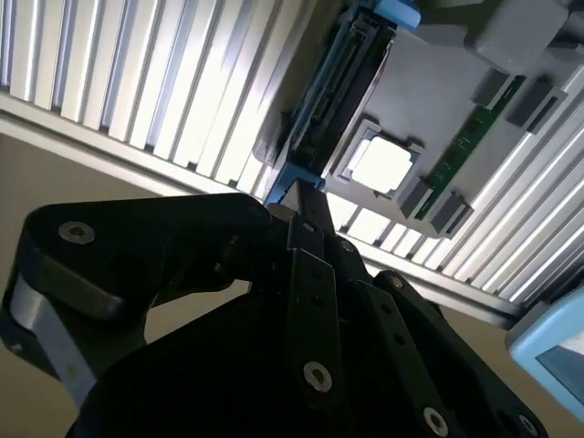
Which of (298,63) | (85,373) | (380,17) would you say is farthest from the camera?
(298,63)

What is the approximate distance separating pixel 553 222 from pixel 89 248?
0.42 meters

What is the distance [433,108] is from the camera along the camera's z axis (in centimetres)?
29.7

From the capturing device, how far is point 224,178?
0.34 m

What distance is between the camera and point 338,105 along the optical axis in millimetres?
155

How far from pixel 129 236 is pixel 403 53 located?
26.6cm

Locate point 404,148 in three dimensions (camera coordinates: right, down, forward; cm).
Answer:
(9.8, -5.9, 30.9)

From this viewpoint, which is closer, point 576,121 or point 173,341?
point 173,341

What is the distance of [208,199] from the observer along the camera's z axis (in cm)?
10.8

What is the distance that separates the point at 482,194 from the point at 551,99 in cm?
9.9

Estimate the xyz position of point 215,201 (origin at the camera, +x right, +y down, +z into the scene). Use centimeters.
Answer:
(-2.3, -0.5, 10.9)

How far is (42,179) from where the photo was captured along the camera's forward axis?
34.7 centimetres

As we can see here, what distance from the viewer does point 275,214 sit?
0.13m

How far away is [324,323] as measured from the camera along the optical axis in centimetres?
7.9

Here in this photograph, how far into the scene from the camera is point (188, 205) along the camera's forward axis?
0.331 feet

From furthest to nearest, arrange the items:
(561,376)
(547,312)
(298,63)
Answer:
(561,376) > (547,312) > (298,63)

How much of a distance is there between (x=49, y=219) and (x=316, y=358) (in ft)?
0.20

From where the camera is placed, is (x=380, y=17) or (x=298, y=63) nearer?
(x=380, y=17)

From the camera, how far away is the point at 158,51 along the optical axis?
0.29 meters

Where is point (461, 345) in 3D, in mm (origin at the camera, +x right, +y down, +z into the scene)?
(47, 35, 99)

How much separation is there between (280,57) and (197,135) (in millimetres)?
99

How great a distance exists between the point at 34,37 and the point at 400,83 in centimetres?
29.3
